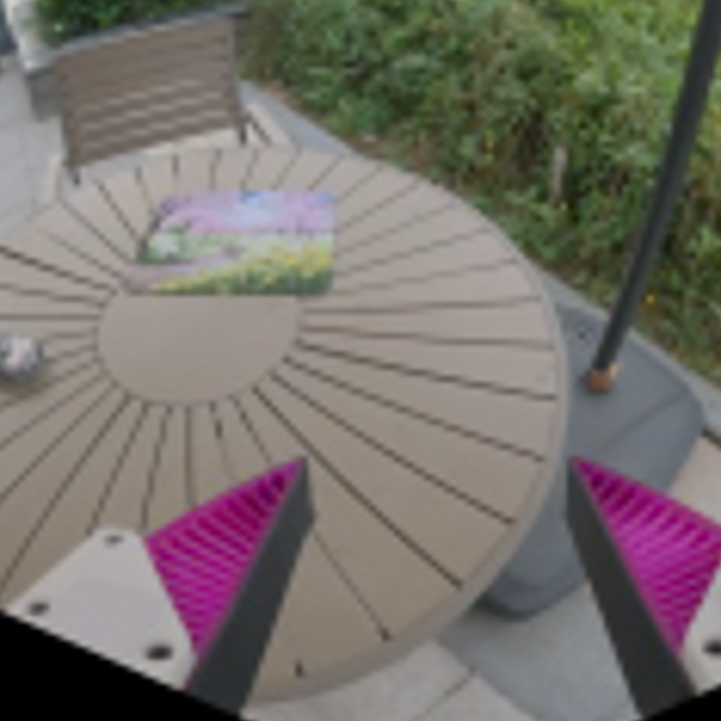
Query: In terms of distance to the camera, which is greater: point (452, 526) or the long green hedge at pixel (582, 58)?
Result: The long green hedge at pixel (582, 58).
Query: What is the depth value of point (33, 163)?
Result: 2.42 m.
Query: How far does the camera sit from the round slatted wooden table at pixel (342, 440)?
Result: 0.51 m.
Query: Is point (107, 107) nearer than 0.5 m to the camera or not? Write 1 for yes and 0 for no.
Result: 0
Query: Measure the long green hedge at pixel (582, 58) to point (693, 372), straight line.
Result: 1.23 m.
